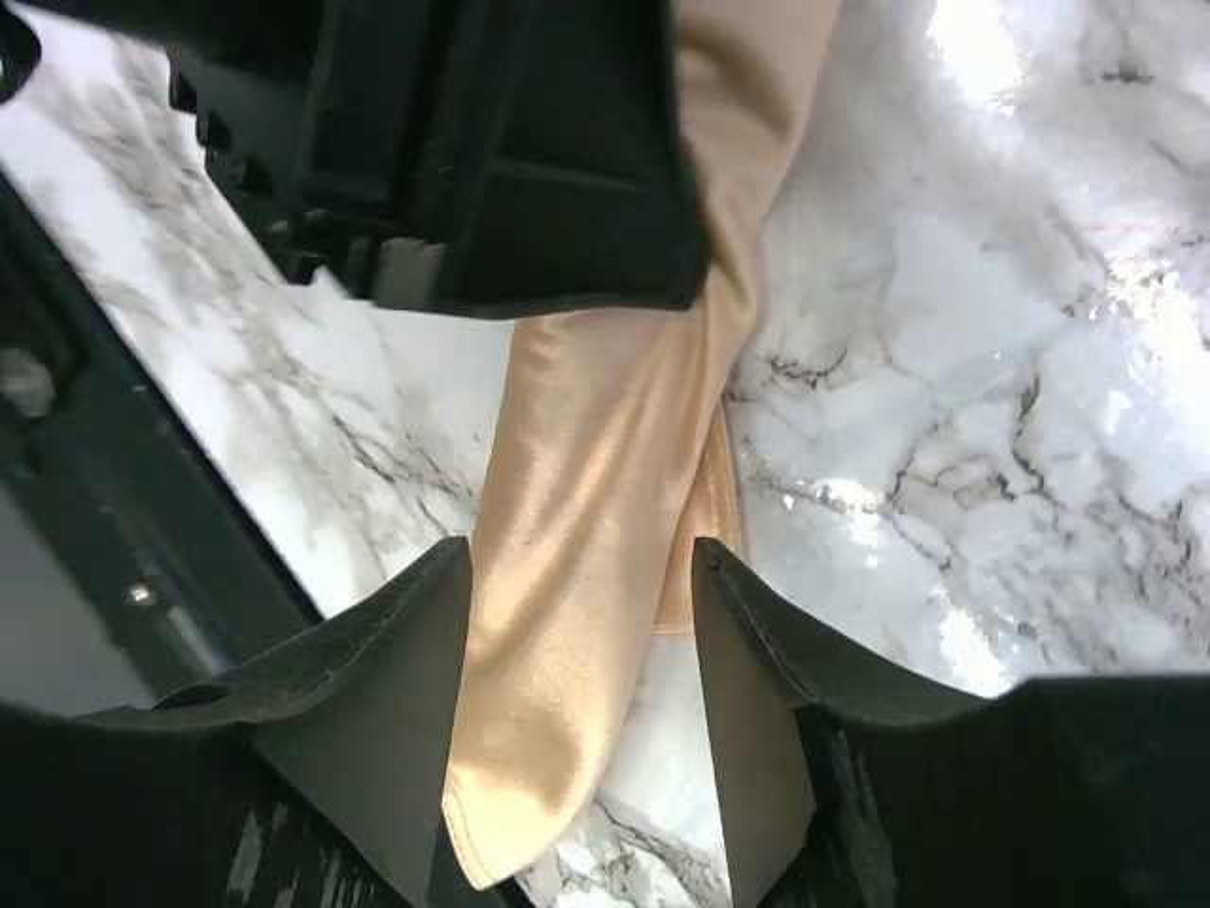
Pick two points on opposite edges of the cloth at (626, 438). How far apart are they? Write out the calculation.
Actual size: about 6.0 cm
Edges: (501, 415), (730, 457)
Size in the image = sqrt((730 - 501)^2 + (457 - 415)^2) = 233 px
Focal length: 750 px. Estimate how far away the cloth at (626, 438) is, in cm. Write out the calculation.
Distance = focal length * actual size / size in the image = 750 * 6.0 / 233 = 19.3 cm
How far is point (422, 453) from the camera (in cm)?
23.9
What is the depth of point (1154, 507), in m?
0.157
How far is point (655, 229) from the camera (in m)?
0.146
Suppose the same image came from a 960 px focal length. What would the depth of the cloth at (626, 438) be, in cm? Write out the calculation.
Distance = focal length * actual size / size in the image = 960 * 6.0 / 233 = 24.7 cm
